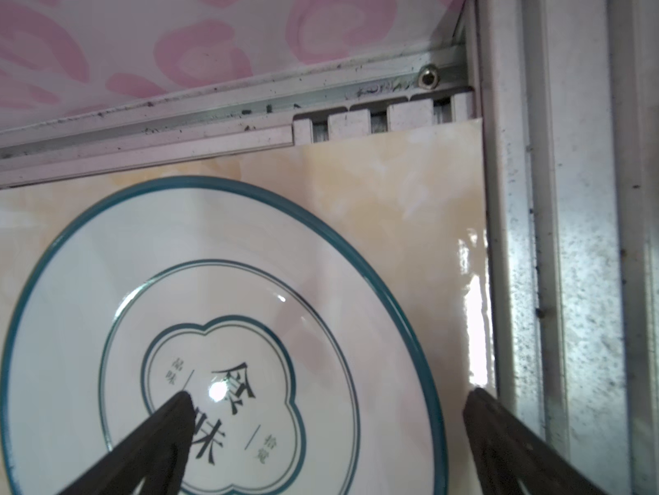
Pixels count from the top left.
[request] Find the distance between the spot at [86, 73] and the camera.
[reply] about 16.4cm
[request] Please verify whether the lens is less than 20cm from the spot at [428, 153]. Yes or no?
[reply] yes
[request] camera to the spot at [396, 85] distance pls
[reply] about 14.9cm
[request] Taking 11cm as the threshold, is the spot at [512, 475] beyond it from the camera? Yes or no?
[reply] no
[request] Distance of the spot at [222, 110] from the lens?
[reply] about 17.3cm
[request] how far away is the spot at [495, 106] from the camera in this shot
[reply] about 11.3cm
